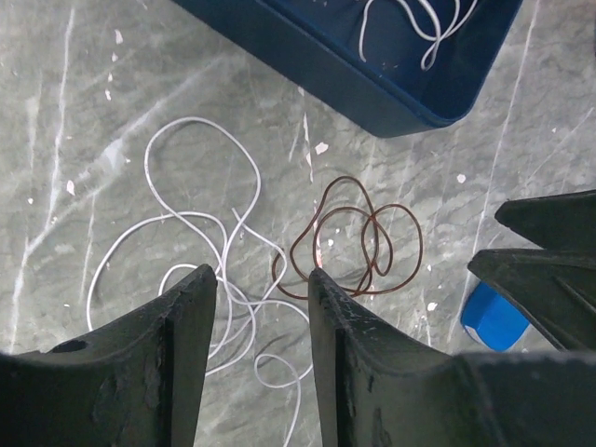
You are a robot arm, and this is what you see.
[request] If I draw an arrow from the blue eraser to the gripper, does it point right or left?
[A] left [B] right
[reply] [A]
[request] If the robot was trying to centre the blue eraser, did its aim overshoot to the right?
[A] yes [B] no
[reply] [B]
